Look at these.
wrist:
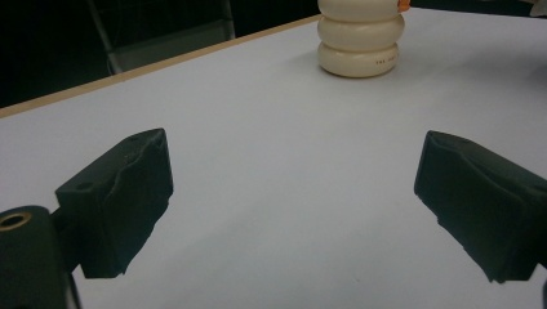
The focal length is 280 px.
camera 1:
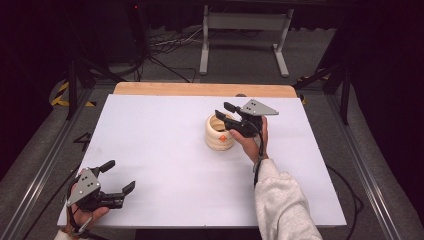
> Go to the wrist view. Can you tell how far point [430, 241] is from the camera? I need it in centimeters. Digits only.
16.7
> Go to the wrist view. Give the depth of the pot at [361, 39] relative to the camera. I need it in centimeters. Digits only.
31.8
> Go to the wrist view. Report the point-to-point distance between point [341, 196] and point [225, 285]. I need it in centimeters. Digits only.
9.8
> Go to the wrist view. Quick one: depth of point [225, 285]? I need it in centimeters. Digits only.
15.5
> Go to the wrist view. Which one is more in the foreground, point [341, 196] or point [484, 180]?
point [484, 180]
